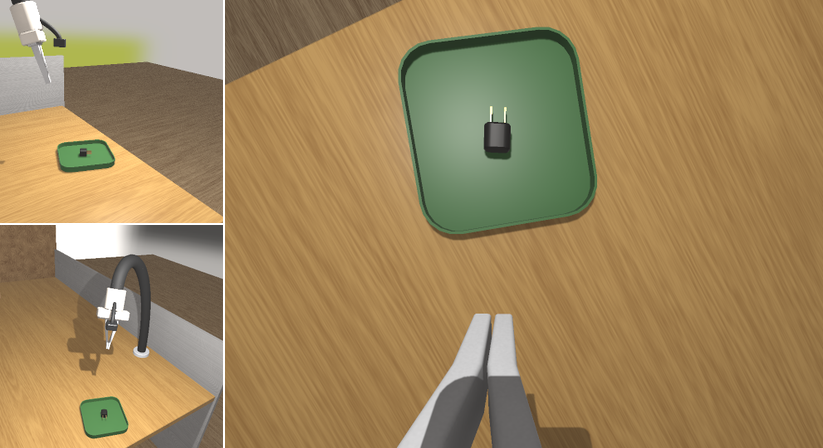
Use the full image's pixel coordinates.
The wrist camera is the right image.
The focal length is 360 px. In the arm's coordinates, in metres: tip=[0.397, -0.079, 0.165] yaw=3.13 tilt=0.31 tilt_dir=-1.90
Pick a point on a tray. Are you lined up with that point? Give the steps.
Tray: at (537, 115)
Going straight down, the gripper lands at: (493, 250)
Error right in the image ≈ 0.040 m
Error up in the image ≈ 0.130 m
Image right, in the arm's axes = (cos(yaw), sin(yaw)) = (cos(3.13), sin(3.13)) = (-1.000, 0.012)
Image up, in the arm's axes = (-sin(yaw), cos(yaw)) = (-0.012, -1.000)
Move = error right * image right + error up * image up = 0.040 * (-1.000, 0.012) + 0.130 * (-0.012, -1.000) = (-0.042, -0.130) m
Target = tip + move = (0.397, -0.079) + (-0.042, -0.130) = (0.355, -0.209) m
Distance to move = sqrt((-0.042)^2 + (-0.130)^2) = 0.137 m
Lined up (within 0.02 m)? 0.137 >= 0.02, so no
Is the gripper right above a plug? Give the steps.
Plug: at (496, 136)
Going straight down, the gripper lands at: (493, 250)
Error right in the image ≈ 0.003 m
Error up in the image ≈ 0.105 m
Image right, in the arm's axes = (cos(yaw), sin(yaw)) = (cos(3.13), sin(3.13)) = (-1.000, 0.012)
Image up, in the arm's axes = (-sin(yaw), cos(yaw)) = (-0.012, -1.000)
Move = error right * image right + error up * image up = 0.003 * (-1.000, 0.012) + 0.105 * (-0.012, -1.000) = (-0.004, -0.105) m
Target = tip + move = (0.397, -0.079) + (-0.004, -0.105) = (0.393, -0.184) m
Distance to move = sqrt((-0.004)^2 + (-0.105)^2) = 0.105 m
Lined up (within 0.02 m)? 0.105 >= 0.02, so no
